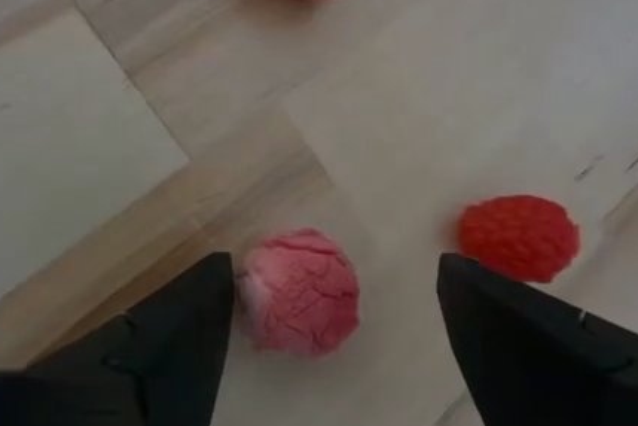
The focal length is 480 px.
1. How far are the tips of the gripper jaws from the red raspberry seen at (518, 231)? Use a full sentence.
From the end effector fingertips to the red raspberry seen at (518, 231) it is 0.050 meters.
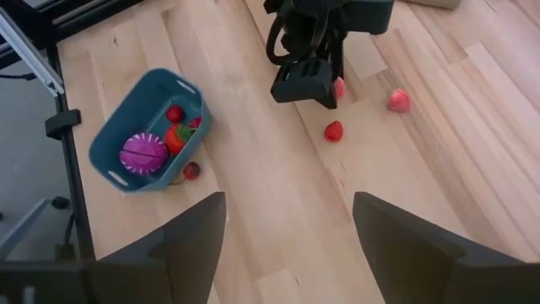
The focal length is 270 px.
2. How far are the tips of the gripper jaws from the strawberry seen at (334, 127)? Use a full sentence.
From the end effector fingertips to the strawberry seen at (334, 127) it is 0.253 meters.
